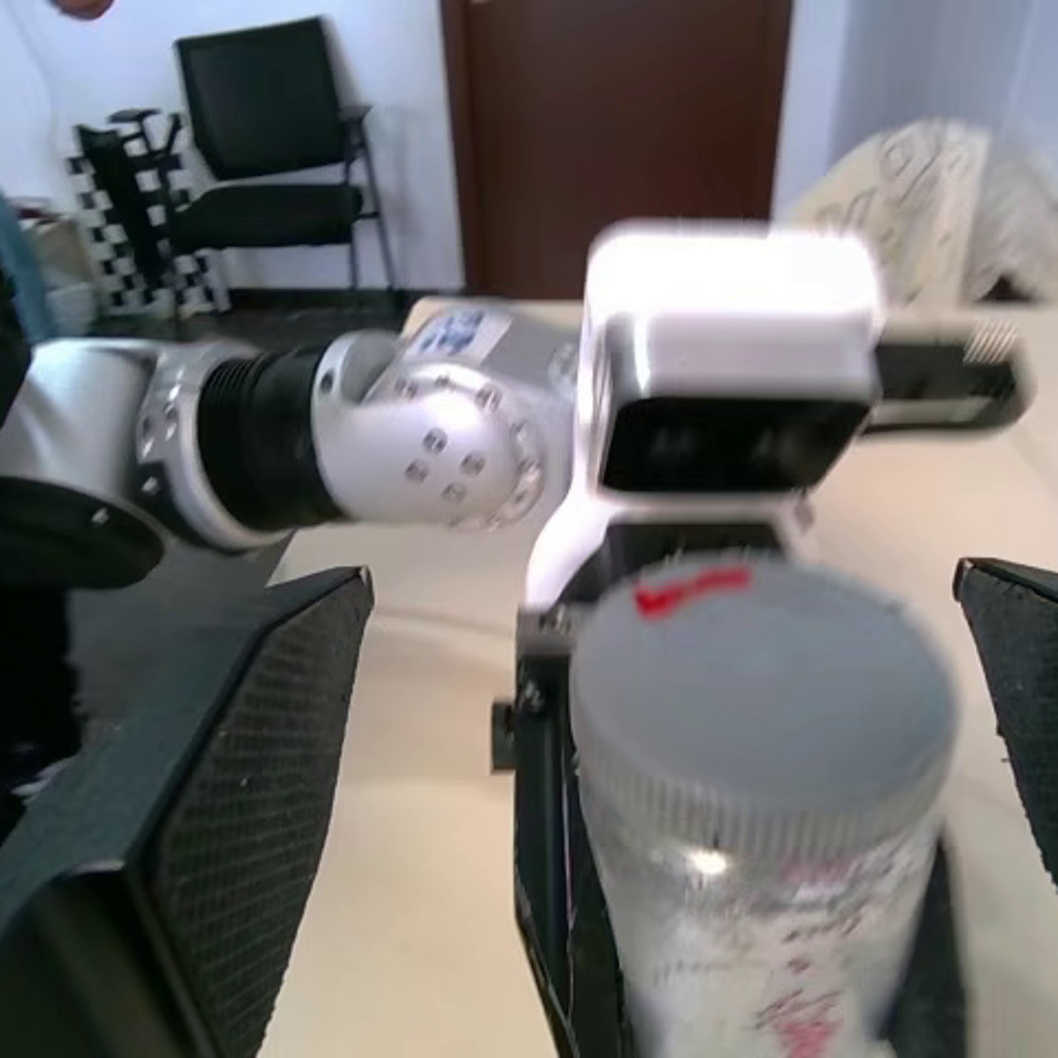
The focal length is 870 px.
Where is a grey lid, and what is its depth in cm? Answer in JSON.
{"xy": [770, 715], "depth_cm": 8.9}
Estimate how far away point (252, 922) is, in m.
0.068
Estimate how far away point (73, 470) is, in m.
0.246
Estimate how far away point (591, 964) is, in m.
0.108
